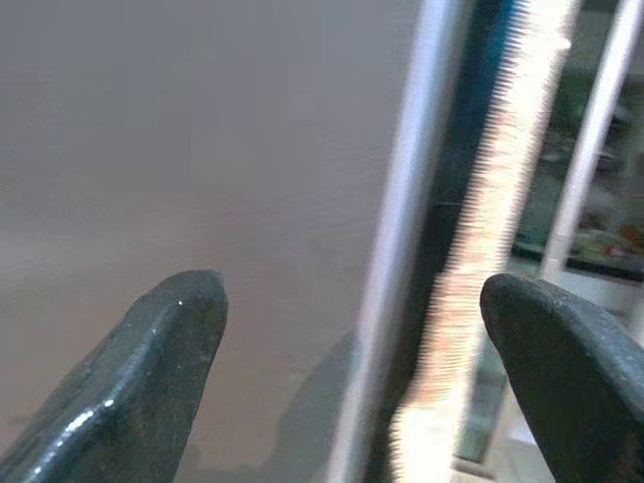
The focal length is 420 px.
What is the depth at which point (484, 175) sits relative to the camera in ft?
0.431

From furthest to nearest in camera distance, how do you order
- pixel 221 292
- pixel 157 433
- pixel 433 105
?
pixel 433 105, pixel 221 292, pixel 157 433

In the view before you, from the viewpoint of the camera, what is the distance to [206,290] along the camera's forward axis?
3.41 inches

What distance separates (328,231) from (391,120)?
4.1 centimetres

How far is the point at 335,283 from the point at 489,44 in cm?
8.9

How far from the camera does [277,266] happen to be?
0.489 ft

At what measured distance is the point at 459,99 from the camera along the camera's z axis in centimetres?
12.8

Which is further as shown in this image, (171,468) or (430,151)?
(430,151)

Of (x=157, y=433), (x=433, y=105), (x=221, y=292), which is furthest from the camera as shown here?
(x=433, y=105)

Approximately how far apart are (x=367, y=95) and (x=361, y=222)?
40mm

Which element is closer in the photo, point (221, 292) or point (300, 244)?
point (221, 292)

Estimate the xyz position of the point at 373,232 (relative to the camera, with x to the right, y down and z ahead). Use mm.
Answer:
(17, -3, 139)

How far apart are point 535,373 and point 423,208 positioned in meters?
0.067

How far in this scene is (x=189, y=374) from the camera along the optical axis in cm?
7.8

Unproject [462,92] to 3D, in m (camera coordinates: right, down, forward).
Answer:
(0.043, -0.046, 0.128)

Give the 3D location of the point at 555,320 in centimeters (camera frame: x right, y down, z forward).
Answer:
(4.1, 1.4, 7.3)

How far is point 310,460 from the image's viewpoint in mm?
164

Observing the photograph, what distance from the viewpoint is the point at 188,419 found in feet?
0.264

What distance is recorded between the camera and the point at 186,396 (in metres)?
0.078

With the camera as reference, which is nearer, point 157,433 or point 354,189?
point 157,433

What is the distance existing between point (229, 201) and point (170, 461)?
9.2 cm

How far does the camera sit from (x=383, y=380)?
15.2 centimetres

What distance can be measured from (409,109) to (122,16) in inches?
4.01
